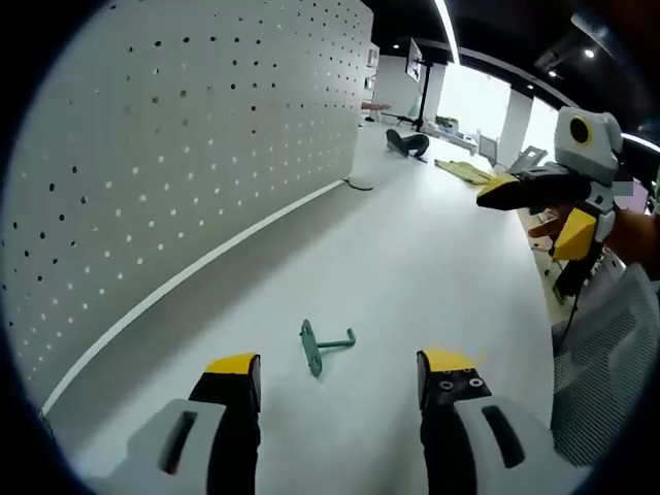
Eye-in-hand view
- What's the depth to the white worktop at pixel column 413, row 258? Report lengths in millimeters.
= 259
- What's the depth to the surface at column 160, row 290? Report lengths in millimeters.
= 175
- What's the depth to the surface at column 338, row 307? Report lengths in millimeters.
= 194
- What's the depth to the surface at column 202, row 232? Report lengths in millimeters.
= 196
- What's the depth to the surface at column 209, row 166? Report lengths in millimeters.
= 170
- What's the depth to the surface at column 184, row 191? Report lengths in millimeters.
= 158
